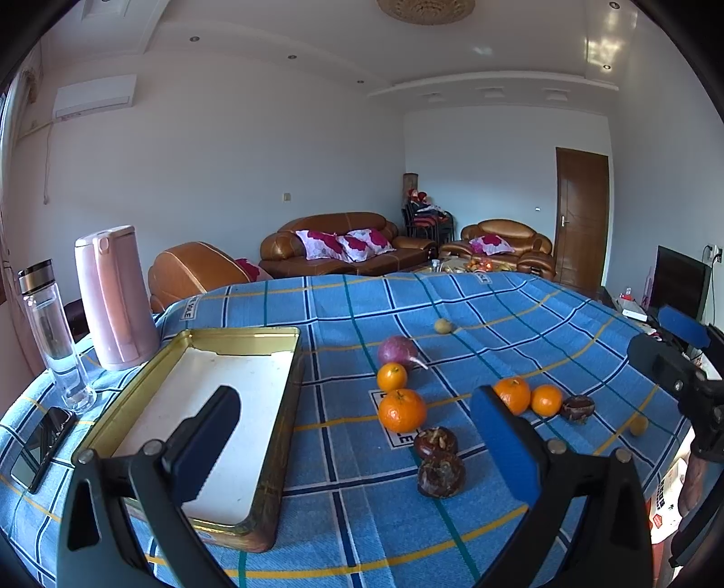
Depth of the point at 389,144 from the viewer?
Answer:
About 3.92 m.
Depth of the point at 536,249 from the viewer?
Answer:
About 3.10 m.
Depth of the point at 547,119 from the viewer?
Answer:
About 2.64 m.
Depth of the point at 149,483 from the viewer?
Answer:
About 0.05 m.
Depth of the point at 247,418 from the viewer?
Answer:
About 0.27 m.
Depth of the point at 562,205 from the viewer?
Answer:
About 3.04 m.
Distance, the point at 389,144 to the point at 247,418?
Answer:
About 4.67 m.
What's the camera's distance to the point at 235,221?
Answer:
About 2.47 m.
